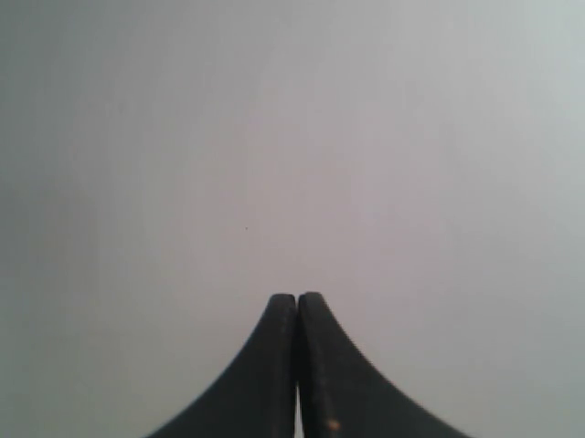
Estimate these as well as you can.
The surface at <488, 182> — depth? -> ~35.0cm
the depth at the surface at <373, 187>? -> ~35.0cm
Determine the additional camera distance of the surface at <382, 214> over the surface at <355, 384>. -> ~27.2cm
Give me the range from the camera to the surface at <178, 268>. -> ~34.5cm
If you stretched a string from the surface at <373, 187> straight to the surface at <382, 214>, how long would it be? -> ~2.2cm
